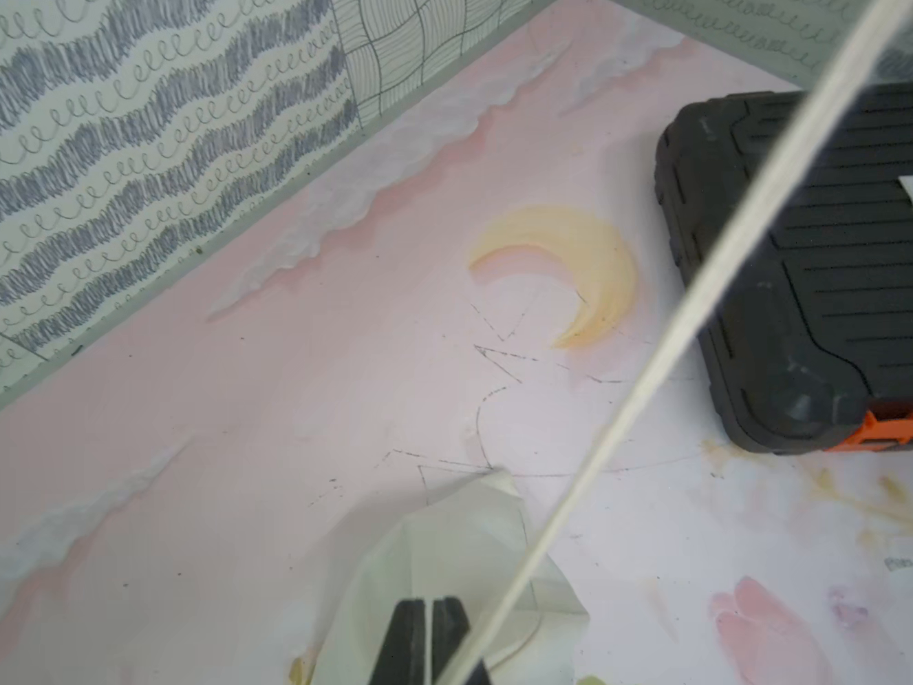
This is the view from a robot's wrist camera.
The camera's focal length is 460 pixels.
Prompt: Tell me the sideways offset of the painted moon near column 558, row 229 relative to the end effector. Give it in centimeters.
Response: Right: 12.6 centimetres.

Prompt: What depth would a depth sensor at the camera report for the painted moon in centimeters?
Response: 44.8 centimetres.

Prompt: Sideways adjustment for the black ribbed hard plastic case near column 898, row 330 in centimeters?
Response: Right: 29.3 centimetres.

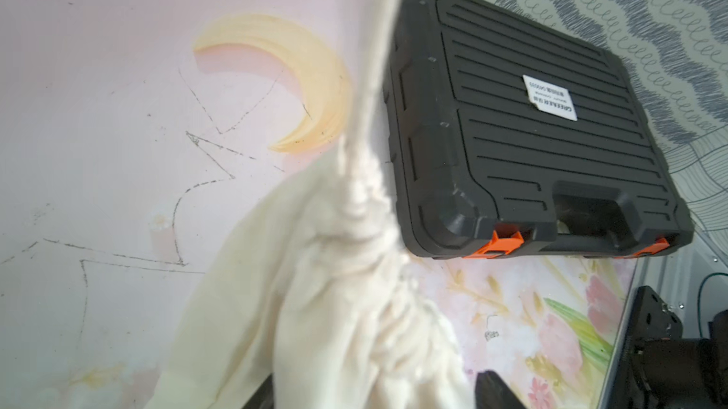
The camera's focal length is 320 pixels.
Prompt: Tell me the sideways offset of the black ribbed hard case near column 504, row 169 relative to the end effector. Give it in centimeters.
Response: Right: 10.7 centimetres.

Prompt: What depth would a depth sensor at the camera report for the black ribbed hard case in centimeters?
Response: 28.1 centimetres.

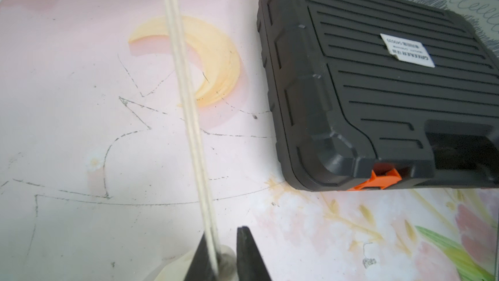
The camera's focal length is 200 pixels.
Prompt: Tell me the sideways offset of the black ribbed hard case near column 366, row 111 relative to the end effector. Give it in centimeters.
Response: Right: 13.3 centimetres.

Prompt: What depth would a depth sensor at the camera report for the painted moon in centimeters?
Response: 28.2 centimetres.

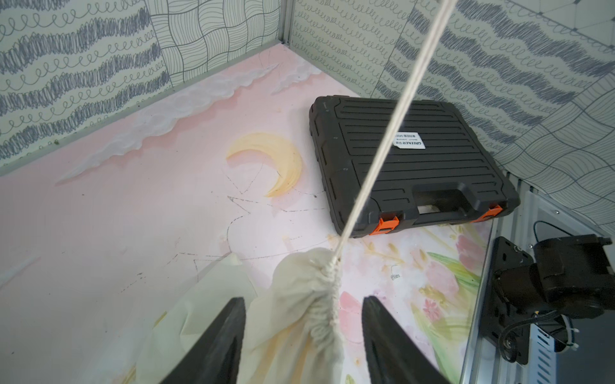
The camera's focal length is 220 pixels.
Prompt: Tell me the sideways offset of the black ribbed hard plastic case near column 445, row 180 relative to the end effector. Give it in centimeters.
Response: Right: 26.0 centimetres.

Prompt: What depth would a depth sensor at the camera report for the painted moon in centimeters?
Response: 46.1 centimetres.

